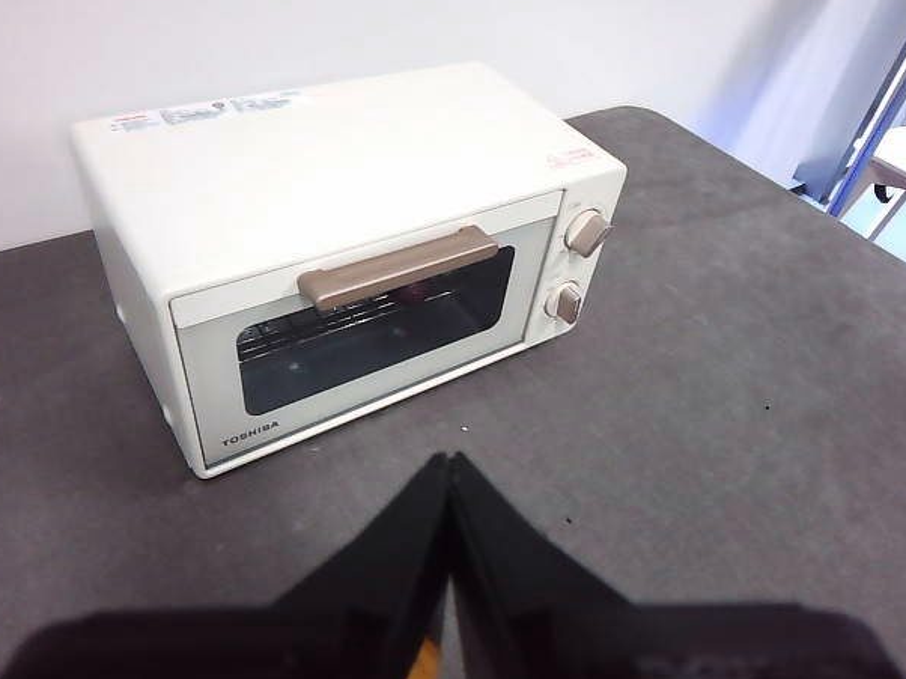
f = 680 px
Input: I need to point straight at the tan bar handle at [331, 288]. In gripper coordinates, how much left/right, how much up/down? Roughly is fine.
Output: left 70 mm, then down 44 mm
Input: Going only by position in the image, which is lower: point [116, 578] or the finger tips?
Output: point [116, 578]
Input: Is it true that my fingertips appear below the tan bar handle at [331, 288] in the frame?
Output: yes
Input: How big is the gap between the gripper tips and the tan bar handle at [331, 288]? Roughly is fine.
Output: 298 mm
